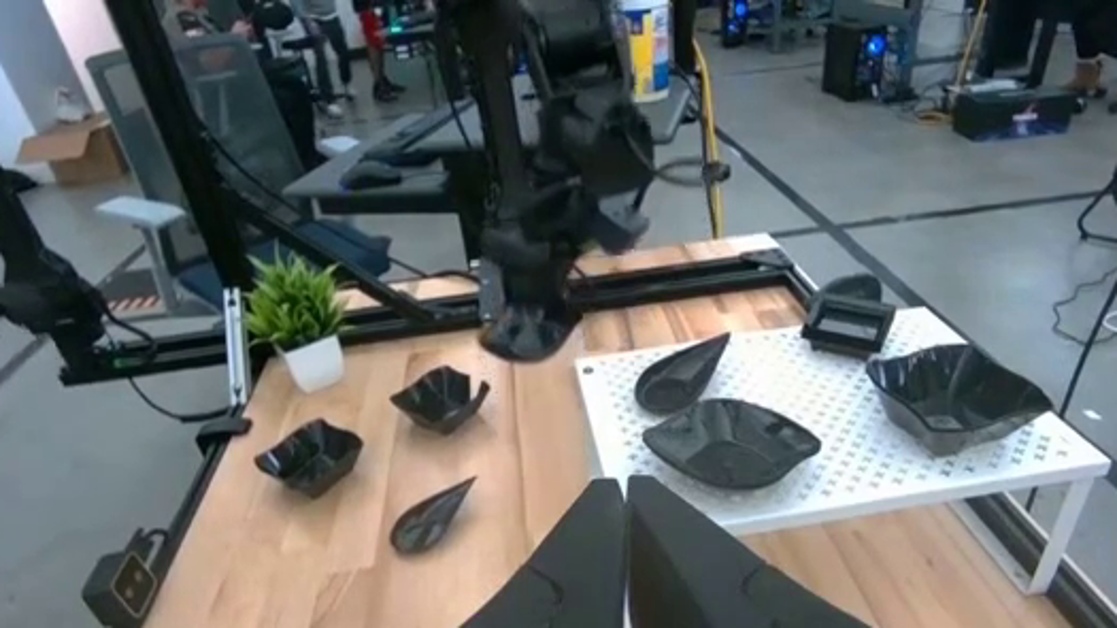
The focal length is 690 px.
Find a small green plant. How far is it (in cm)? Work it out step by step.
Position in the image: (294, 316)
Opposite edges: (247, 303), (341, 303)
Size in pixels = 341 - 247 = 94 px
Physical size: about 10.4 cm
Distance = focal length * physical size / size in pixels = 690 * 10.4 / 94 = 76.3 cm
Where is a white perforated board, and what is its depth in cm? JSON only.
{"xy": [871, 475], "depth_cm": 44.6}
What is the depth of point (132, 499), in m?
1.98
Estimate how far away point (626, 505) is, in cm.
9.3
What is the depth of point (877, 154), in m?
3.80
